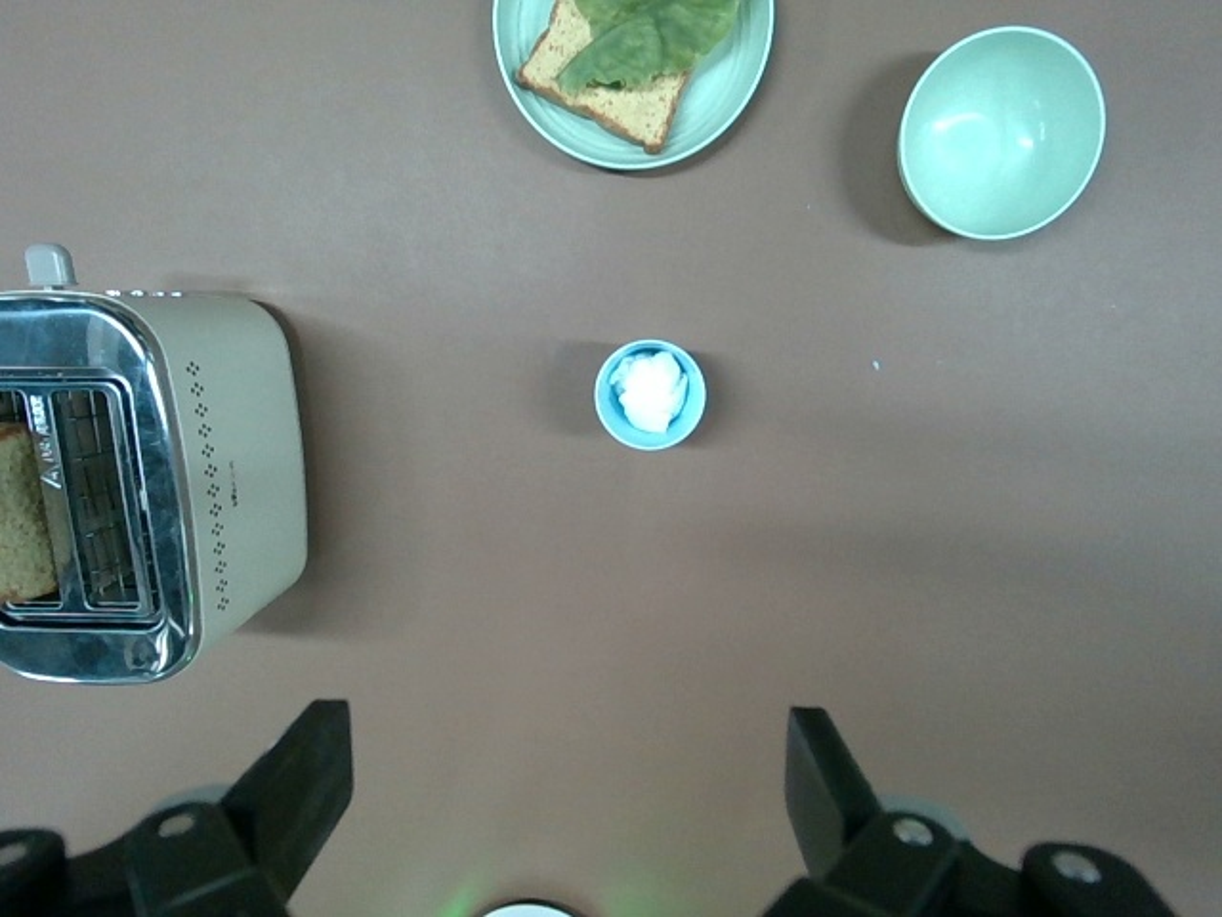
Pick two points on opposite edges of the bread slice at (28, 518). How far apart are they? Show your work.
Actual span ~ 10.3 cm
Opposite edges: (28, 434), (28, 598)
Span in the image = 598 - 434 = 164 px
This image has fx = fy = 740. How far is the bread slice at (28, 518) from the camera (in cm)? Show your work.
Depth = focal length * actual span / span in the image = 740 * 10.3 / 164 = 46.5 cm
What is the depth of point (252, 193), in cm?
58.1
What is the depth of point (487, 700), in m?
0.663
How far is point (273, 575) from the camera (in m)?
0.568
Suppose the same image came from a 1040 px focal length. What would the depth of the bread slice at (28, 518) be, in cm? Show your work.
Depth = focal length * actual span / span in the image = 1040 * 10.3 / 164 = 65.3 cm
